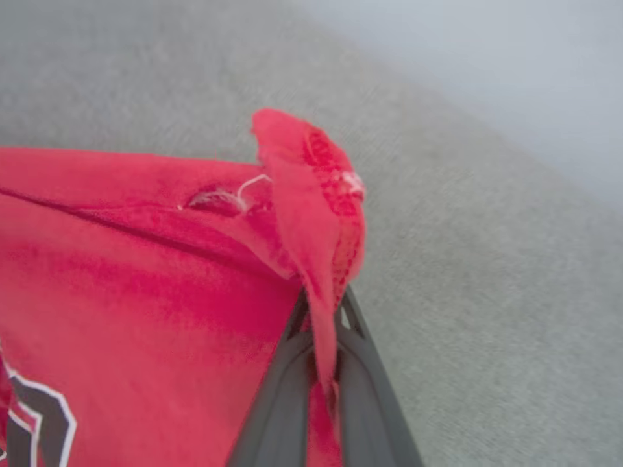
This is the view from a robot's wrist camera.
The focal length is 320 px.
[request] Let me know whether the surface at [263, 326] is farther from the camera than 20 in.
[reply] No.
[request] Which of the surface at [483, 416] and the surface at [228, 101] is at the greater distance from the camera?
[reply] The surface at [228, 101].
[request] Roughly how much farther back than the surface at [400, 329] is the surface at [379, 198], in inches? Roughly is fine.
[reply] 1 in.
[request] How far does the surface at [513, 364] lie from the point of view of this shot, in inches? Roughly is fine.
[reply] 7 in.
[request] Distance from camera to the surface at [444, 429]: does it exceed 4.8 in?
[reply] Yes.
